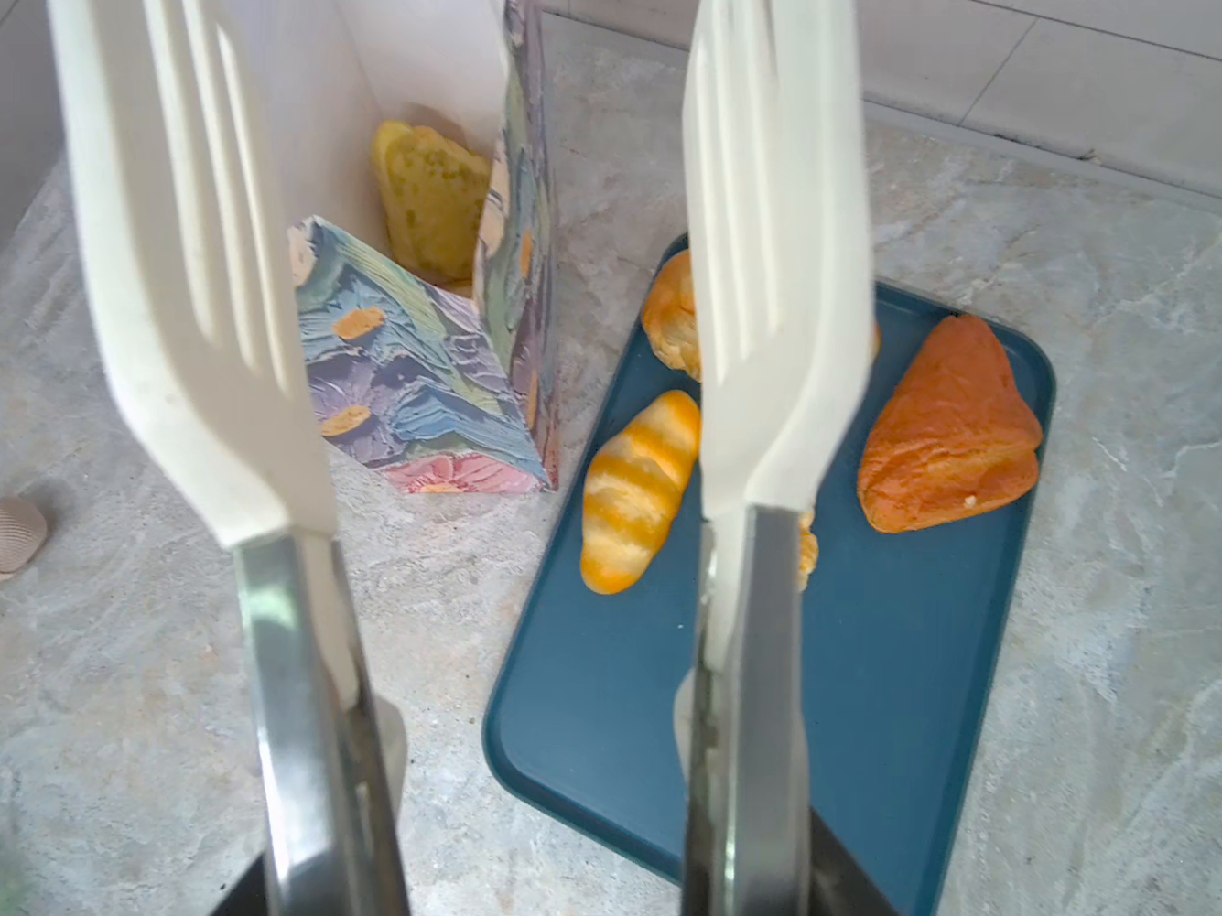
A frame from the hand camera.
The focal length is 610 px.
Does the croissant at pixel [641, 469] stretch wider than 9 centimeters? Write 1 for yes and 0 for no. 0
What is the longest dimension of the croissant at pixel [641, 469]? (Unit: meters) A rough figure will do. 0.13 meters
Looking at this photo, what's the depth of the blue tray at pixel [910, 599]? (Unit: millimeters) 385 millimeters
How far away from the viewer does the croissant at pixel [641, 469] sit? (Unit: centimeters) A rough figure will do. 38 centimeters
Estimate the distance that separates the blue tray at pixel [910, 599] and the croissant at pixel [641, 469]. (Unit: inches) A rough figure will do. 7 inches
